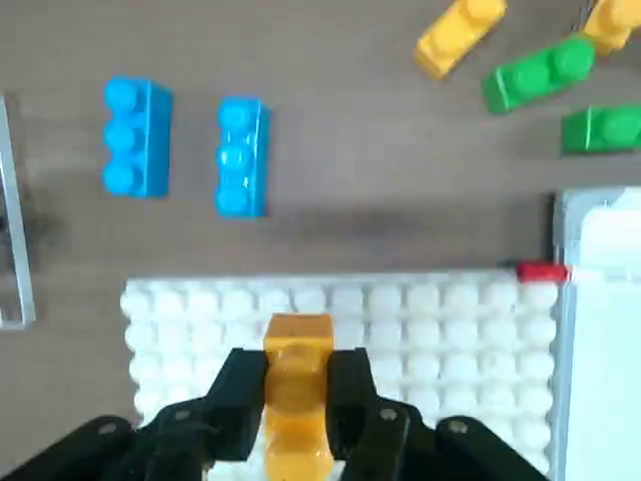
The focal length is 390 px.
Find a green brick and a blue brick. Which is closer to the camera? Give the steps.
Green brick: at (539, 74), depth ≈ 27.2 cm
Blue brick: at (138, 129), depth ≈ 31.4 cm
Comparison: 27.2 < 31.4
Answer: green brick
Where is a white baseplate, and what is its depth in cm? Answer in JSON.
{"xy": [457, 341], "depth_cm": 32.5}
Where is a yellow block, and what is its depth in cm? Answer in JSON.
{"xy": [466, 22], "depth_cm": 27.1}
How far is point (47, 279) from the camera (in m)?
0.39
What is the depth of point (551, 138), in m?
0.33
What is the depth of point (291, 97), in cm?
34.1
